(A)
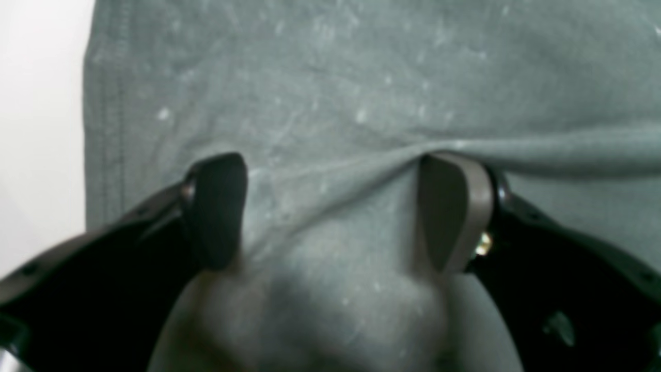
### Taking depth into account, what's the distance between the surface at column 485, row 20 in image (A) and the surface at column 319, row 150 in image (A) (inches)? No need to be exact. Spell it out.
three inches

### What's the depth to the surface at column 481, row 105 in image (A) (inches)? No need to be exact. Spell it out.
four inches

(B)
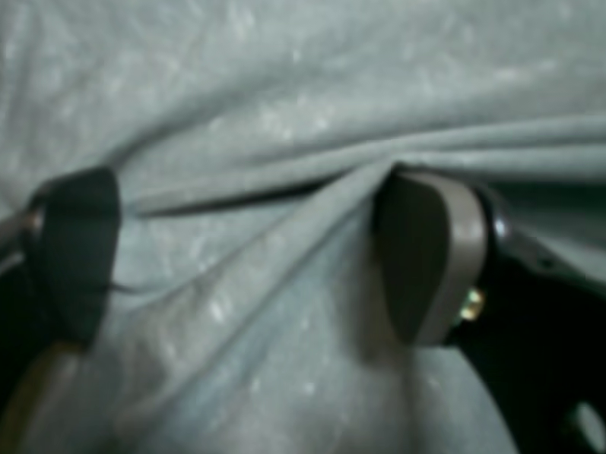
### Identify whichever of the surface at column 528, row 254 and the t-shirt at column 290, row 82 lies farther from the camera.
the t-shirt at column 290, row 82

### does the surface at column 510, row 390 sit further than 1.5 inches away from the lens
yes

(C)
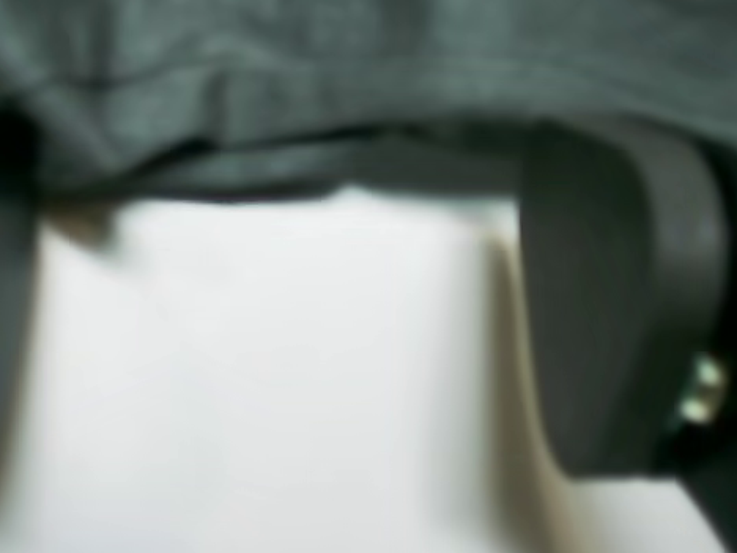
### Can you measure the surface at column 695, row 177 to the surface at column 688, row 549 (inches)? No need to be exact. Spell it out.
four inches

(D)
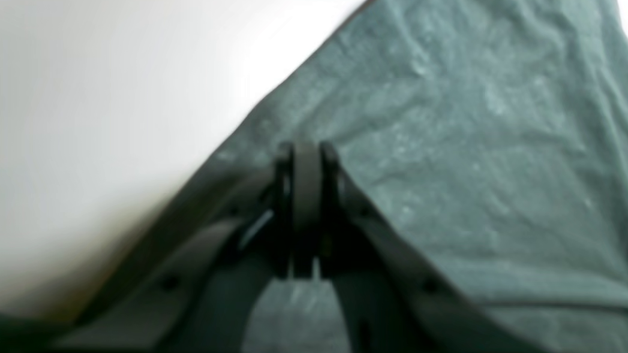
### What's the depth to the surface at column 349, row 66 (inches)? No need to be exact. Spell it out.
six inches

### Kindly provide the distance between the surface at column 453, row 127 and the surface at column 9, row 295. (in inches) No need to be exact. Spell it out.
eight inches

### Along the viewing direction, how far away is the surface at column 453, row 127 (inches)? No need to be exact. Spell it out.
seven inches

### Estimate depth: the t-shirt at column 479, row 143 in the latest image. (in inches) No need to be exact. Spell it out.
eight inches

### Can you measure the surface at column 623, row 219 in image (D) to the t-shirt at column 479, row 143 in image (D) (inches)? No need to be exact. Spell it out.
seven inches

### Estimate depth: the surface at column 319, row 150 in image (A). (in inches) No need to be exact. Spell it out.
four inches

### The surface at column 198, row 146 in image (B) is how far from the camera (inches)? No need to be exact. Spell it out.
four inches

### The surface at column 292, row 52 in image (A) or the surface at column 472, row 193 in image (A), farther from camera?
the surface at column 292, row 52 in image (A)

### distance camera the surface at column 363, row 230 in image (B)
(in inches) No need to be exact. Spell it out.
four inches

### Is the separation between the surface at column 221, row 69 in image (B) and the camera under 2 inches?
no

